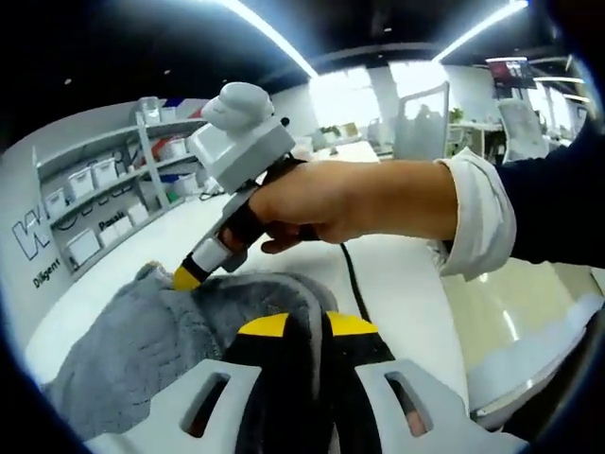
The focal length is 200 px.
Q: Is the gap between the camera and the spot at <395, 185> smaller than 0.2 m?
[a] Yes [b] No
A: a
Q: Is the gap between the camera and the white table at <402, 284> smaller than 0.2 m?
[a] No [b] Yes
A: b
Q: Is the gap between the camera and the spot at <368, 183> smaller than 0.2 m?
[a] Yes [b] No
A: a
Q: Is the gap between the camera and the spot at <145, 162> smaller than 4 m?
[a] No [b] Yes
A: b
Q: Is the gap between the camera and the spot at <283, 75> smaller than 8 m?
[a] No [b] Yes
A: b
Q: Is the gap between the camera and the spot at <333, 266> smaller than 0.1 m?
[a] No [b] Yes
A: a
